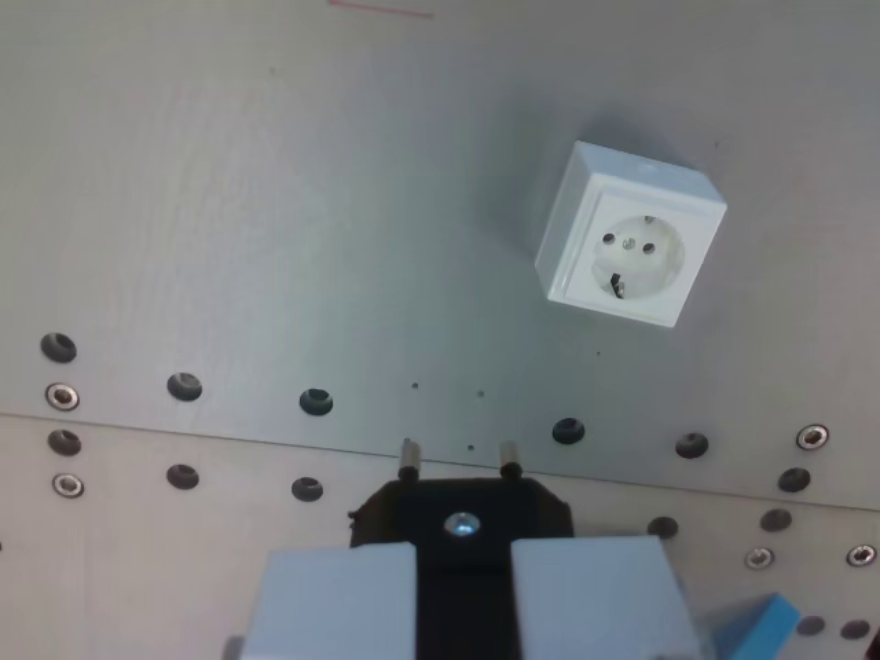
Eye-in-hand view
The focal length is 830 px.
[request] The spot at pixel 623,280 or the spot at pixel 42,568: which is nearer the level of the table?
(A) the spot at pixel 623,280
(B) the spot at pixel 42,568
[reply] (B) the spot at pixel 42,568
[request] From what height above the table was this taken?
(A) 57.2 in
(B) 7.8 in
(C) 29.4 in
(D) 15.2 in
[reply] (D) 15.2 in
